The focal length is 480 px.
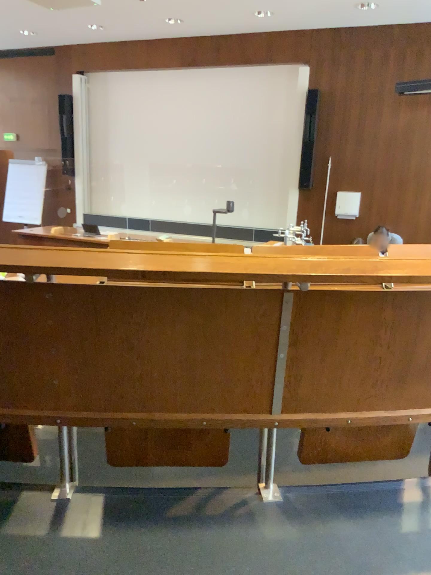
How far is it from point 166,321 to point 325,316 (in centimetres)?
46

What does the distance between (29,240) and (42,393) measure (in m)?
0.47

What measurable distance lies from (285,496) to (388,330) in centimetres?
62

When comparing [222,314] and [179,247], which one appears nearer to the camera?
[179,247]

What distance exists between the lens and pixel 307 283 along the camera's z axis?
48.1 inches

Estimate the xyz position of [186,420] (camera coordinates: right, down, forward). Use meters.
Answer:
(-0.09, 0.42, 1.45)

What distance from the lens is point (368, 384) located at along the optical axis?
4.86 ft

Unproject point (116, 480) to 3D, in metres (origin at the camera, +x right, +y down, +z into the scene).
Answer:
(-0.36, 0.73, 1.75)

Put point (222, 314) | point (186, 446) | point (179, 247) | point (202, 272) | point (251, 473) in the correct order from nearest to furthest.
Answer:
point (202, 272), point (179, 247), point (222, 314), point (186, 446), point (251, 473)

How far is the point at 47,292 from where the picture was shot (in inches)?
52.0

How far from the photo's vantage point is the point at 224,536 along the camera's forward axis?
1.35m

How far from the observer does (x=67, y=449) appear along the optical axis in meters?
1.65

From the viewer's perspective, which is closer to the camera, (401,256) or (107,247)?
(107,247)

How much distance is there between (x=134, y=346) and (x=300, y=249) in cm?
54

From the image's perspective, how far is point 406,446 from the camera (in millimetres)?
1780

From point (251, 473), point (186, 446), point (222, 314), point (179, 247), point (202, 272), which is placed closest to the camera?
point (202, 272)

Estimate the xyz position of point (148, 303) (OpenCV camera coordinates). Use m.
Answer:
(-0.18, 0.06, 1.33)

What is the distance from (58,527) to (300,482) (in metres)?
0.82

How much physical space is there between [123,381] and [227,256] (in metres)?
0.50

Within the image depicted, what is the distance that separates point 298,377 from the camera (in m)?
1.44

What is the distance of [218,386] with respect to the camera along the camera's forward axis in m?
1.43

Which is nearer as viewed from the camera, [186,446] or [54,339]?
[54,339]

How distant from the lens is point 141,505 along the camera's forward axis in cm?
146
